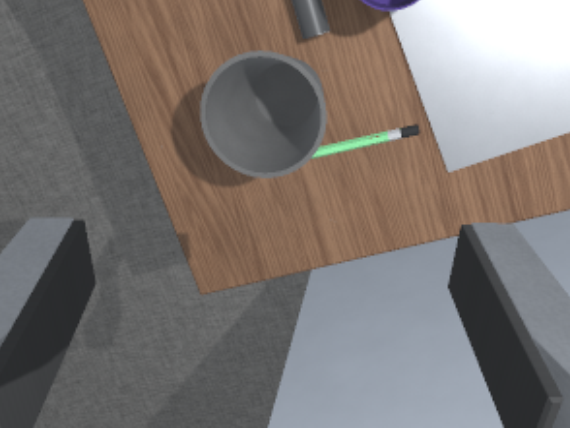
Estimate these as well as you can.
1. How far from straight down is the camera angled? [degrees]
23
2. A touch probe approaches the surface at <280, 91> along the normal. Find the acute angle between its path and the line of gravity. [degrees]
0
